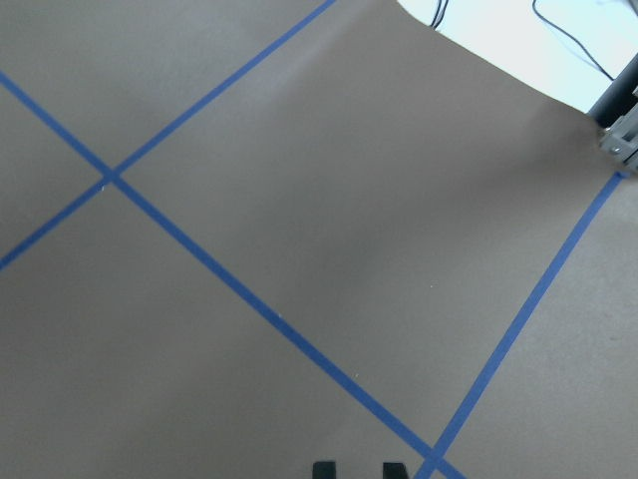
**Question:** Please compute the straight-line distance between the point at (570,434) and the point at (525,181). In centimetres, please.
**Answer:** approx 24.7 cm

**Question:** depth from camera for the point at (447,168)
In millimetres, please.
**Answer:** Somewhere near 490 mm.

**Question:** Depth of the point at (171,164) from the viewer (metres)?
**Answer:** That's 0.479 m.

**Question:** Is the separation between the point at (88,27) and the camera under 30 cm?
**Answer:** No.

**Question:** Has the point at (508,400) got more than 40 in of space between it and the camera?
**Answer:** No.

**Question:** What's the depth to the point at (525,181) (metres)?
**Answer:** Around 0.486 m.

